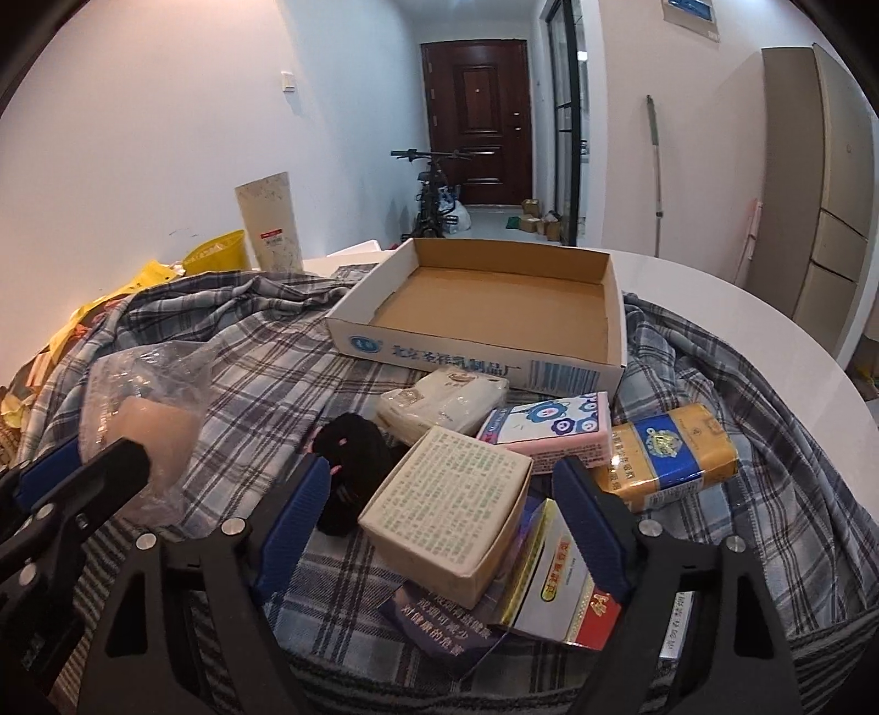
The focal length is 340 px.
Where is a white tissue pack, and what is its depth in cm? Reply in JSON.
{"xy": [444, 402], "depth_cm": 19.6}
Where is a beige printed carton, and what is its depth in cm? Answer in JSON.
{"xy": [447, 504], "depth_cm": 10.4}
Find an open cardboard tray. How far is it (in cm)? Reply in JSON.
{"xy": [472, 352], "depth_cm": 23.6}
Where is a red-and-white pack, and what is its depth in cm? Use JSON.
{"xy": [565, 594], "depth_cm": 9.8}
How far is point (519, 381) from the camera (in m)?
0.24
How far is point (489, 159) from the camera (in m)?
3.39
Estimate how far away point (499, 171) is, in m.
3.47
